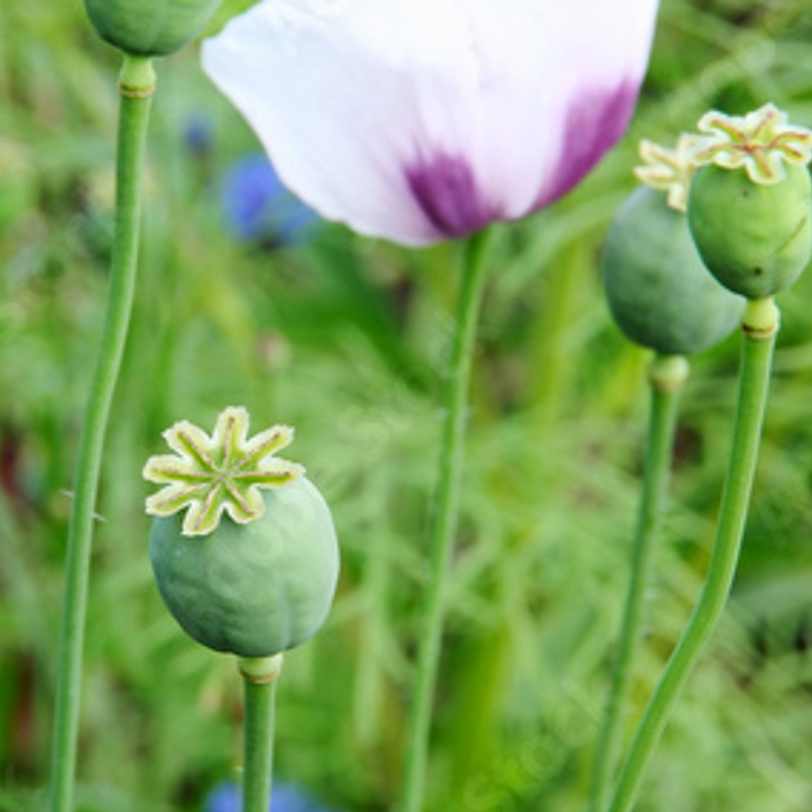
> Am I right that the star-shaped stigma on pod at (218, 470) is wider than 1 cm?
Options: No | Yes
Yes
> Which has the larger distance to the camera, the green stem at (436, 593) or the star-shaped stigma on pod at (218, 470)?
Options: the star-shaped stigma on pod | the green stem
the green stem
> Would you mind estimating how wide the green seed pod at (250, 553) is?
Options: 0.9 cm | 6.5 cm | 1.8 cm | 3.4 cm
3.4 cm
